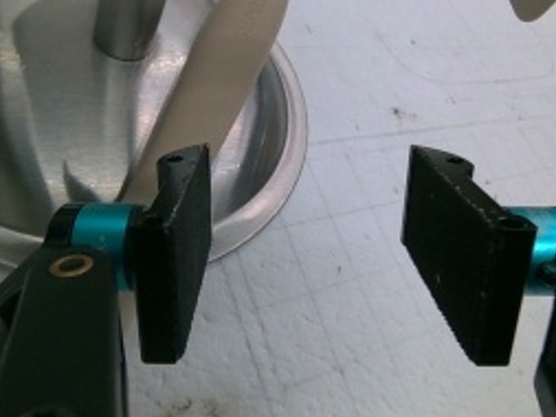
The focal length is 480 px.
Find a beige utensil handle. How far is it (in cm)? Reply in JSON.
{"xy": [220, 64], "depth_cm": 15.1}
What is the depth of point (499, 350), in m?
0.08
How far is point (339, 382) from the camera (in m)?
0.14
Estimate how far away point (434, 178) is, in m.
0.09
